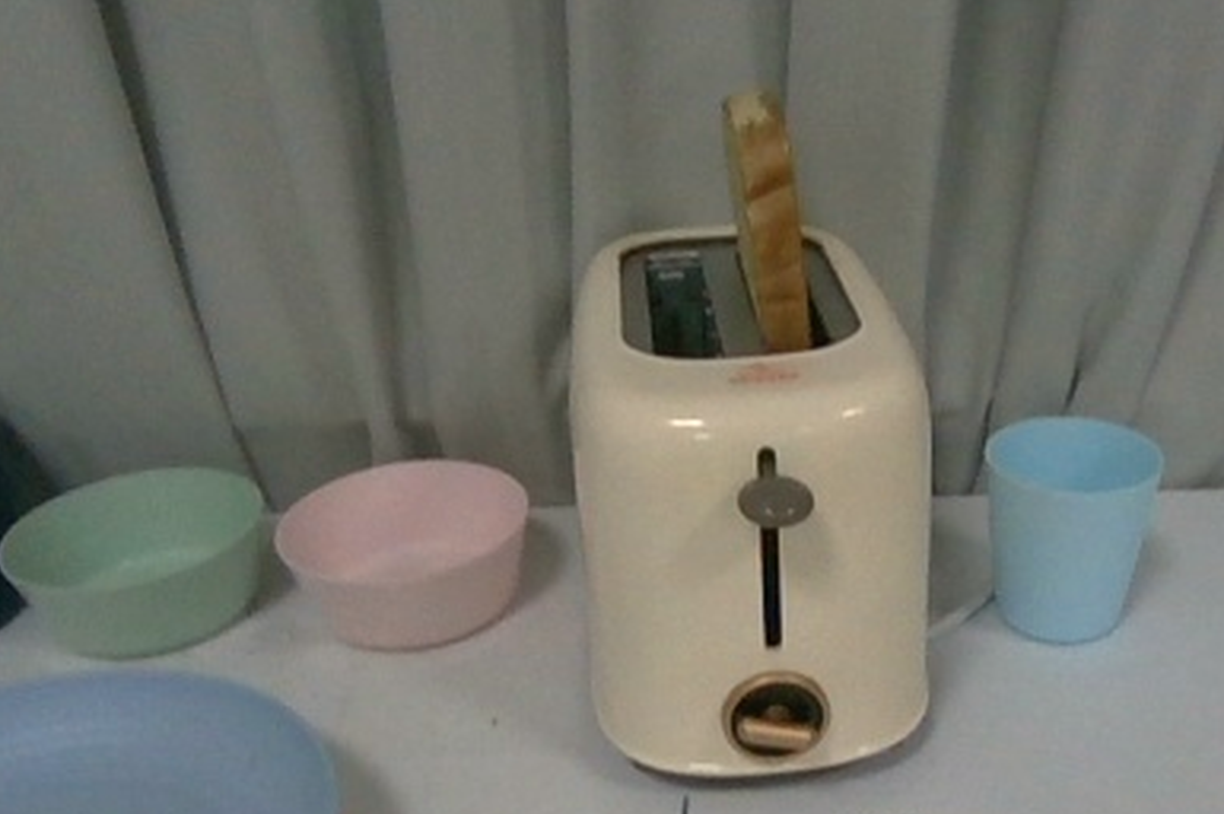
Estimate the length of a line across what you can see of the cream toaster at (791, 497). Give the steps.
True size ≈ 12.4 cm
Endpoints: (580, 511), (929, 489)
Size in the image = √((929 − 580)² + (511 − 489)²) = 350 px
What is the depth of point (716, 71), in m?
0.562
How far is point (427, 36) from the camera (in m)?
0.541
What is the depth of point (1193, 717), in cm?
52.3
